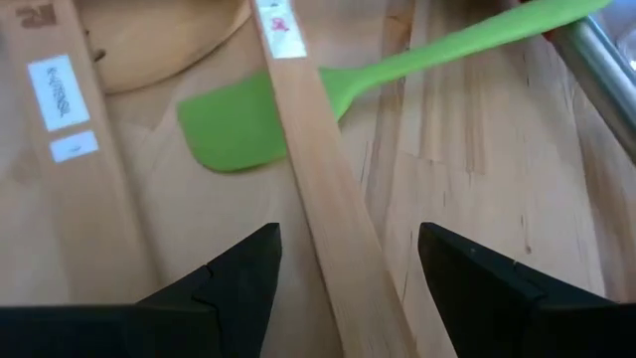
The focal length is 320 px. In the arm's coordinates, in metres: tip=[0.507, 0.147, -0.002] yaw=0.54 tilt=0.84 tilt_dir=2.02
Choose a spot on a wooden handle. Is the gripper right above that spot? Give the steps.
Wooden handle: at (318, 189)
Spot straight below the gripper: (355, 233)
Gap right in the picture ≈ -0.013 m
Gap up in the picture ≈ 0.013 m
Picture right, in the arm's axes = (cos(yaw), sin(yaw)) = (cos(0.54), sin(0.54)) = (0.858, 0.514)
Picture up, in the arm's axes = (-sin(yaw), cos(yaw)) = (-0.514, 0.858)
Move = gap right · picture right + gap up · picture up = -0.013 · (0.858, 0.514) + 0.013 · (-0.514, 0.858) = (-0.018, 0.004) m
Target = tip + move = (0.507, 0.147) + (-0.018, 0.004) = (0.489, 0.151) m
Length of the move = √((-0.018)² + 0.004²) = 0.018 m
Lined up (within 0.02 m)? 0.018 < 0.02, so yes
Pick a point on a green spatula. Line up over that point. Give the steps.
Green spatula: at (238, 129)
Spot straight below the gripper: (355, 233)
Gap right in the picture ≈ -0.044 m
Gap up in the picture ≈ 0.040 m
Picture right, in the arm's axes = (cos(yaw), sin(yaw)) = (cos(0.54), sin(0.54)) = (0.858, 0.514)
Picture up, in the arm's axes = (-sin(yaw), cos(yaw)) = (-0.514, 0.858)
Move = gap right · picture right + gap up · picture up = -0.044 · (0.858, 0.514) + 0.040 · (-0.514, 0.858) = (-0.058, 0.012) m
Target = tip + move = (0.507, 0.147) + (-0.058, 0.012) = (0.449, 0.159) m
Length of the move = √((-0.058)² + 0.012²) = 0.059 m
Lined up before the move (within 0.02 m)? 0.059 ≥ 0.02, so no
